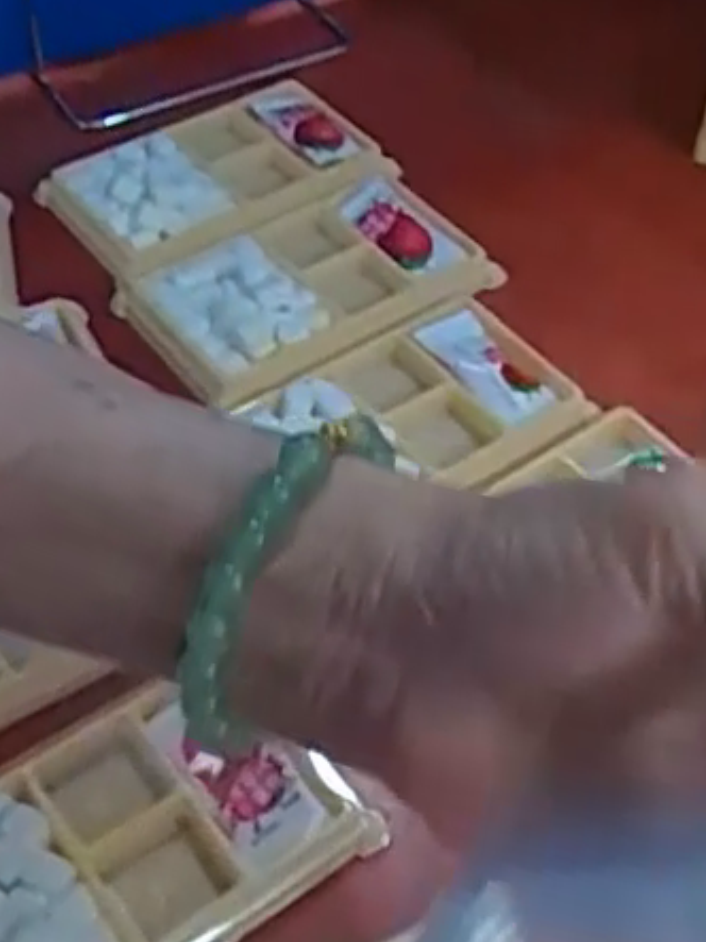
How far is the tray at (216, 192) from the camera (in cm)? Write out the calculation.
Edge pixels: (71, 231), (348, 122)
Real size ≈ 12.8 cm
Apparent size = sqrt((348 - 71)^2 + (231 - 122)^2) = 298 px
Focal length ≈ 1300 px
Depth = focal length * real size / apparent size = 1300 * 12.8 / 298 = 55.8 cm
